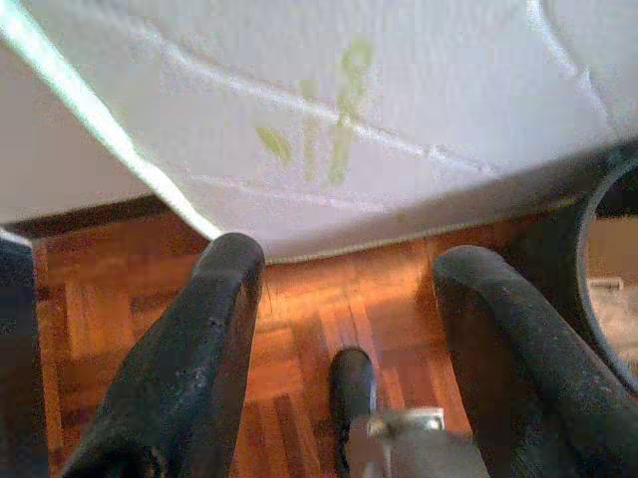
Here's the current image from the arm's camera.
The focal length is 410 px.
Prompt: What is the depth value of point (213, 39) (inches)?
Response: 6

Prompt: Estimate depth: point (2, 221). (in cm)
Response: 56

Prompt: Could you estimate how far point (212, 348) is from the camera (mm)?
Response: 61

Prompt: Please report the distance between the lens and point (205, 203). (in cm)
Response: 29

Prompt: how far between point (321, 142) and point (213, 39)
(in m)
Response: 0.10

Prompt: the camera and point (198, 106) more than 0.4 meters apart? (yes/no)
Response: no

